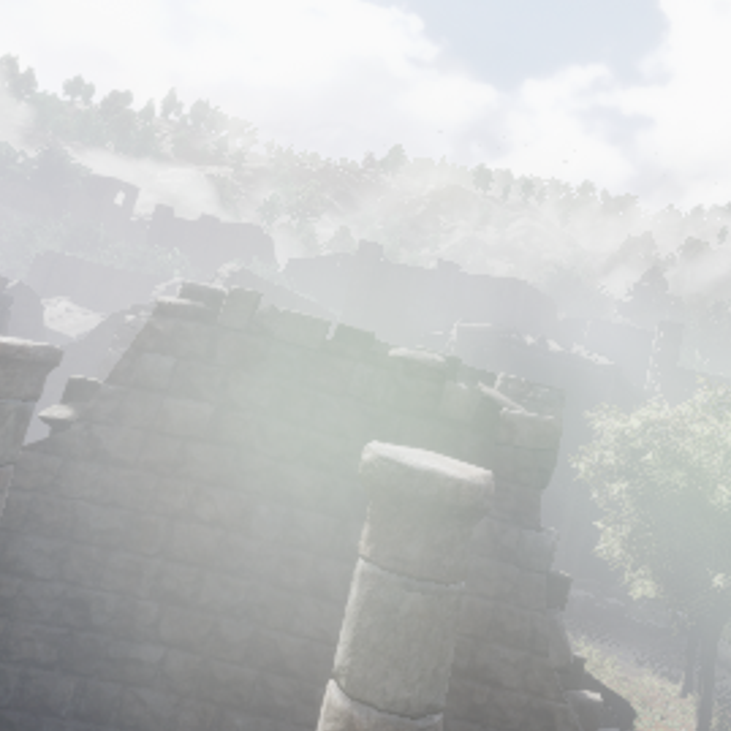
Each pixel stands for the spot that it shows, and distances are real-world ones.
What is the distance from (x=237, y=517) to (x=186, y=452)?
0.90 metres

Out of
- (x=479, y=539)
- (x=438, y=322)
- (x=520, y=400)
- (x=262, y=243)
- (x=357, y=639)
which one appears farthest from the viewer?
(x=262, y=243)

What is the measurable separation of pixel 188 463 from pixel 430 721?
6.66 m

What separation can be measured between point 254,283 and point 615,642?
797 inches

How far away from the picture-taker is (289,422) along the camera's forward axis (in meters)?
10.0

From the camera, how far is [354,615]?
3836mm

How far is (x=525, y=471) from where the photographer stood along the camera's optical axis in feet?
32.0

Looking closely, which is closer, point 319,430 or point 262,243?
point 319,430

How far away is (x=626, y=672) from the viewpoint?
25.9m

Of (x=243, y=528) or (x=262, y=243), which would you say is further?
(x=262, y=243)

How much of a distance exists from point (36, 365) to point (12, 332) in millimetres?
35343

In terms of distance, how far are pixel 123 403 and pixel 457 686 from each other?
185 inches

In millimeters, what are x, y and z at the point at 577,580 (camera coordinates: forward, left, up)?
(34332, -8443, -8285)

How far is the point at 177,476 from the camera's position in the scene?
33.0 ft

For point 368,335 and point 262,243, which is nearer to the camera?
point 368,335

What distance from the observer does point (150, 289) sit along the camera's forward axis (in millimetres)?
56557

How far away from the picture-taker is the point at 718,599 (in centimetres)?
2095

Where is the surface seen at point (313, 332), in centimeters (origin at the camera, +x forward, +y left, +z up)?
(998, 51, 40)

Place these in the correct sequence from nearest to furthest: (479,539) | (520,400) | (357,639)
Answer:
1. (357,639)
2. (479,539)
3. (520,400)

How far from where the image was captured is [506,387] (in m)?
16.1

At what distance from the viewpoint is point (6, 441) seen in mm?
7550

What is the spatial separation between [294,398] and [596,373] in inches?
1102

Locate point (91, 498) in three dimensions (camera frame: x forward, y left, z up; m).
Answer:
(10.13, 2.79, -1.34)
